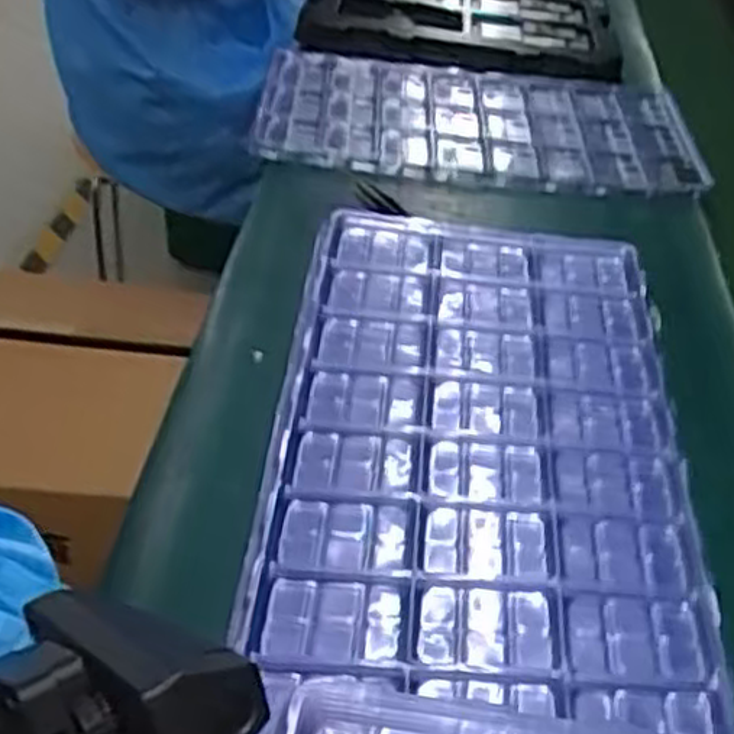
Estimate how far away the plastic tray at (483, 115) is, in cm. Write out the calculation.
Endpoints: (258, 106), (700, 153)
Actual span ≈ 39.8 cm
Apparent span = √((700 - 258)² + (153 - 106)²) = 444 px
Focal length ≈ 980 px
Distance from the camera = focal length × actual span / apparent span = 980 × 39.8 / 444 = 87.8 cm
